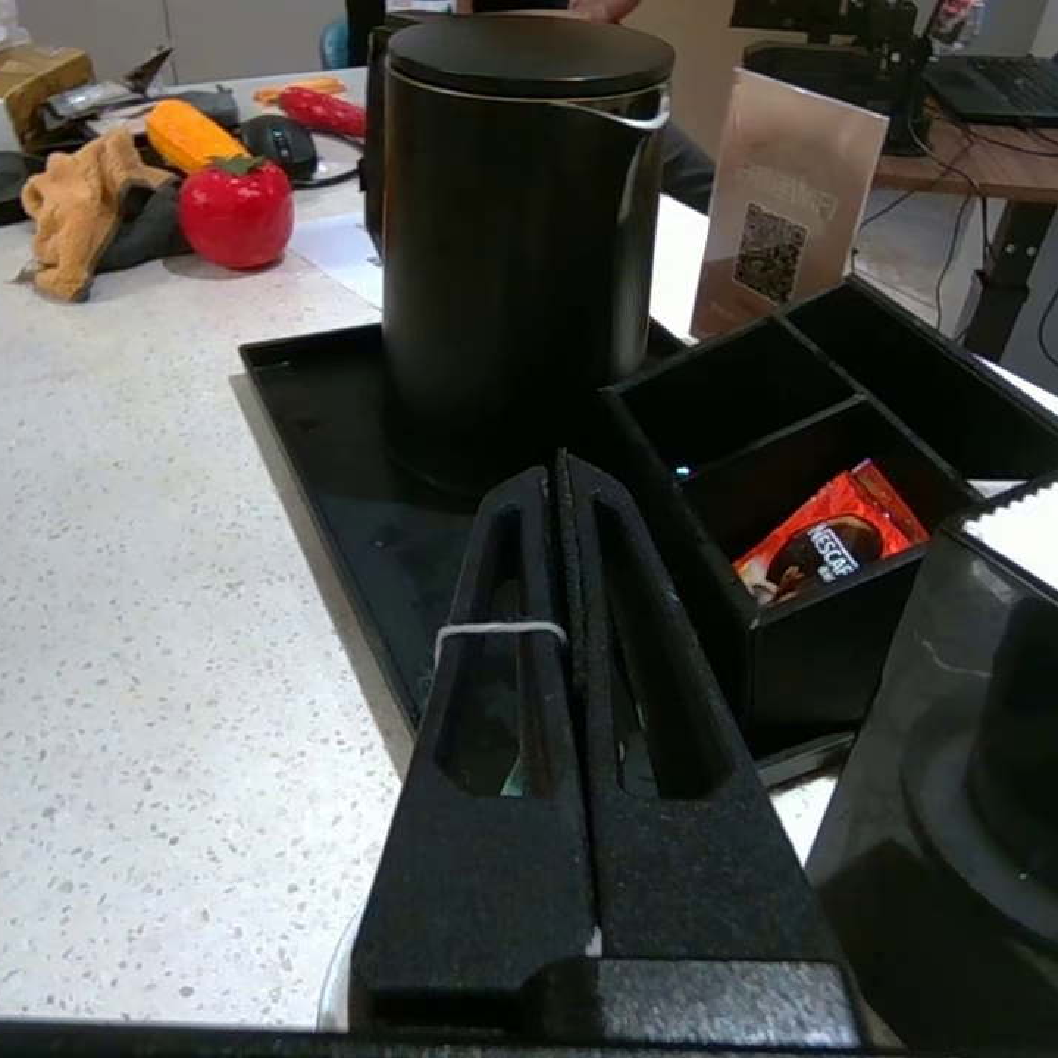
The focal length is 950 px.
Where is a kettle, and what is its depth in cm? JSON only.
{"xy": [515, 100], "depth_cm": 34.1}
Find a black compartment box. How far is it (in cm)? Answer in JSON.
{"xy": [835, 387], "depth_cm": 36.5}
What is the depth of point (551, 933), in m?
0.068
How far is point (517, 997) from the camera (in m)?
0.065
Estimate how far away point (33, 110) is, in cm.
80.4
